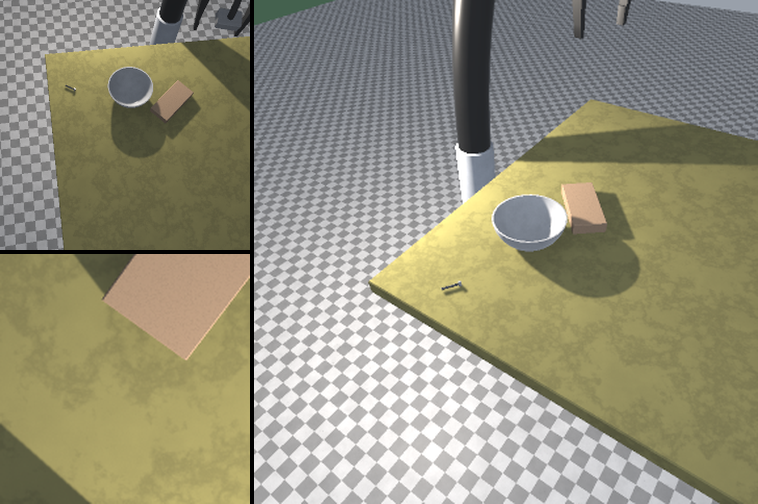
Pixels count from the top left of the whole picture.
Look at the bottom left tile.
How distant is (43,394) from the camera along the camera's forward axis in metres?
0.443

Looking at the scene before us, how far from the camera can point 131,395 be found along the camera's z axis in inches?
17.34

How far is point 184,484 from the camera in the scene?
45.5cm

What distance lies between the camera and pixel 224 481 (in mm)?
453

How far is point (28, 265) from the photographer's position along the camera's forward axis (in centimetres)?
42.2

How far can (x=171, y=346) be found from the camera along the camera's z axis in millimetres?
409

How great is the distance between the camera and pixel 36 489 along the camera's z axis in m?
0.460
